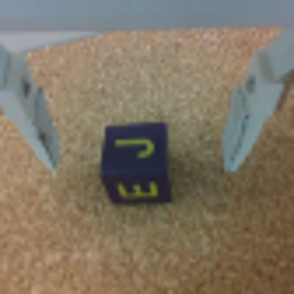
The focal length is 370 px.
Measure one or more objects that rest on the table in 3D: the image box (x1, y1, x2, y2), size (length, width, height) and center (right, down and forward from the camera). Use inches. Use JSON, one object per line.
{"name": "dark purple letter cube", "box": [102, 122, 172, 203], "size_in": [1.4, 1.3, 1.4], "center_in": [-0.2, 0.4, 8.3]}

